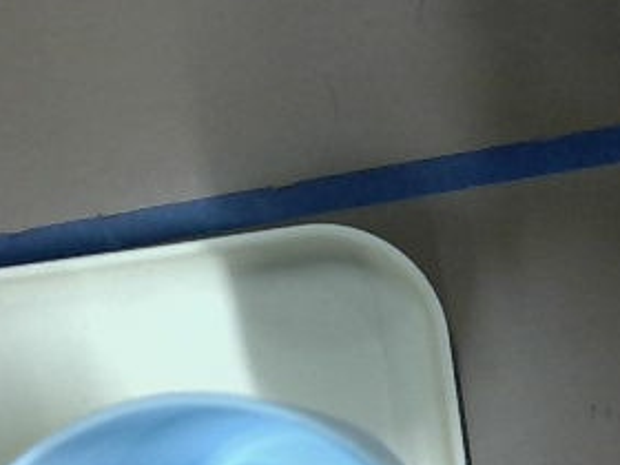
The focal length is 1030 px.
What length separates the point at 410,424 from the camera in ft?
0.926

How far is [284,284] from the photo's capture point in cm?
28.3

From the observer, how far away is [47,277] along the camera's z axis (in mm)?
291

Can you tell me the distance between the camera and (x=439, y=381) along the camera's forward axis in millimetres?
280

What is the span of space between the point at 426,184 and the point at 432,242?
16 mm

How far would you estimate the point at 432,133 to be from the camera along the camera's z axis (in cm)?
28.0

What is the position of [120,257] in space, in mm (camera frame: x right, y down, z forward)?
(-52, 7, 286)

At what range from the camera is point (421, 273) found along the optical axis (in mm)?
275

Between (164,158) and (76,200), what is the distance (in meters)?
0.028

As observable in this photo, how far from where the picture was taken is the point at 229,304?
28.6 centimetres

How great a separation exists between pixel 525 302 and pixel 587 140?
0.155ft

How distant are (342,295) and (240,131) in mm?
53

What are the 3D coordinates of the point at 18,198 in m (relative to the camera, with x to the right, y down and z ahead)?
(-0.082, -0.010, 0.295)

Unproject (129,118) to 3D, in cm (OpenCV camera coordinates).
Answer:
(-5.0, -3.1, 28.9)

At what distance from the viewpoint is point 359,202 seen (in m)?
0.284

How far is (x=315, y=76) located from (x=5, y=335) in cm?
11.3

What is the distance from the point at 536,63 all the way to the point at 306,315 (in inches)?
3.65

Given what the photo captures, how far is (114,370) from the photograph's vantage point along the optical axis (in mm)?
292
